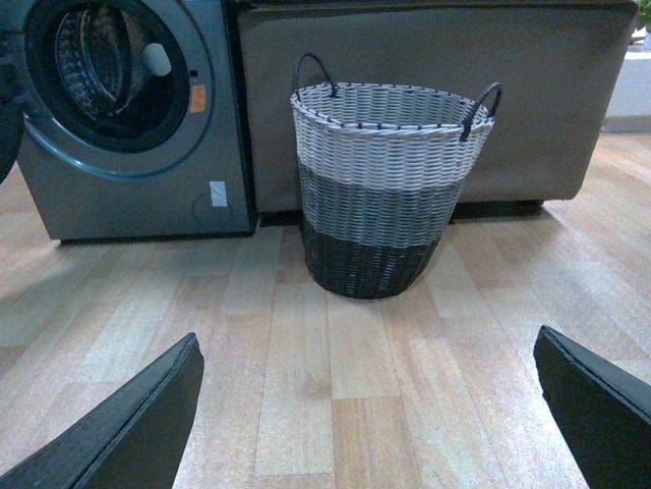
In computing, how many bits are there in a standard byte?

Eight bits

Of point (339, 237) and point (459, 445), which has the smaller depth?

point (459, 445)

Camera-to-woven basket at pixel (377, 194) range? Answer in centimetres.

78.2

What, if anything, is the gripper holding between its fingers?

The gripper is not holding anything.

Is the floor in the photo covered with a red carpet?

No, the floor has a light wood-look surface.

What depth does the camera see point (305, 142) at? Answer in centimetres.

81.8

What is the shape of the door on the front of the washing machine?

Round

